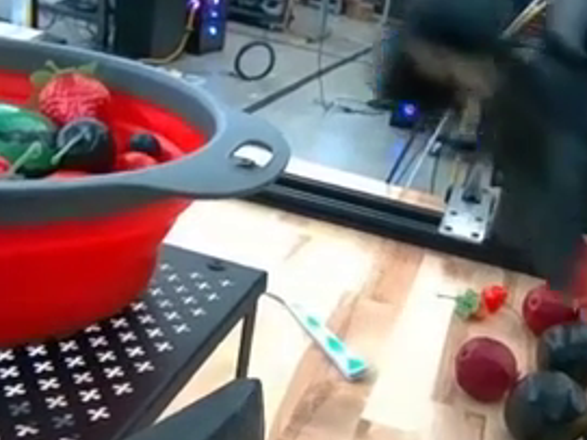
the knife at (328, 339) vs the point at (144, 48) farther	the point at (144, 48)
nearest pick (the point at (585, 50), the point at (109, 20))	the point at (585, 50)
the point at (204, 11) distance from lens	13.1 ft
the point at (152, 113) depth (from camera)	1.2 ft
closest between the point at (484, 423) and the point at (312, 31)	the point at (484, 423)
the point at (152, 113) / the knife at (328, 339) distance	0.9 ft
